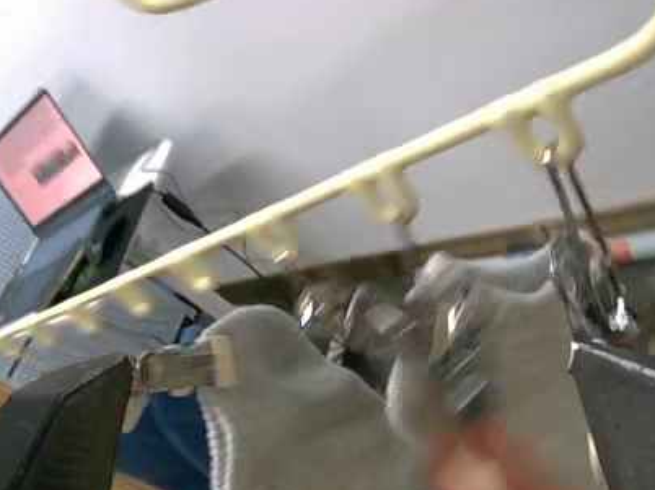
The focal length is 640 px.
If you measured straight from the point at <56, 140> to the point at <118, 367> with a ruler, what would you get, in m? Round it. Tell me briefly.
Straight line: 1.34 m.
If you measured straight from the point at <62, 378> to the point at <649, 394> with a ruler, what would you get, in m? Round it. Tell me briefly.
Straight line: 0.08 m.
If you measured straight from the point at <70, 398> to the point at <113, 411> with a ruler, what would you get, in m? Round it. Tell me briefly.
Straight line: 0.02 m.
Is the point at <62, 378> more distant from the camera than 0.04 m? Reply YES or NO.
YES
